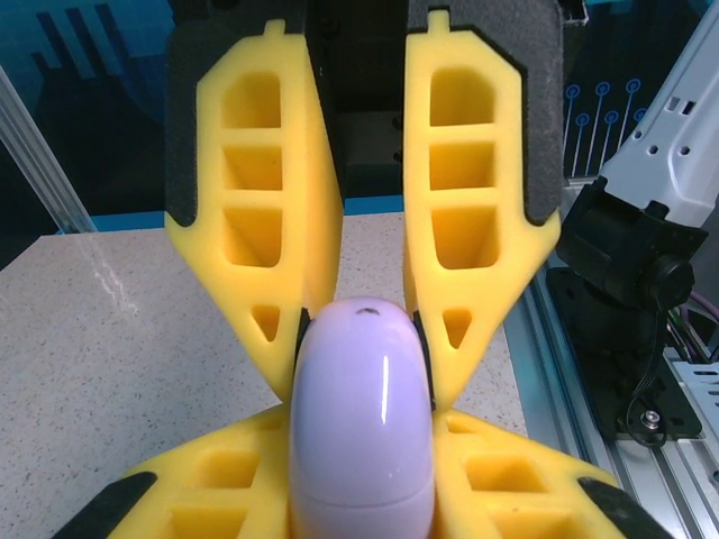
So is pixel <342, 321> further from the camera than 100 mm, would you say? True or false?

False

Could you estimate how far pixel <126, 180> is from the camera (mm)? A rough figure will do.

722 mm

Estimate the camera's range to pixel <85, 288>. Use mm. A rough figure will do.

583 mm

Range to pixel <593, 78> (mm)? A rough figure will do.

550 mm

Between pixel <601, 387> and pixel <20, 71>, what's closest to the camera?

Pixel <601, 387>

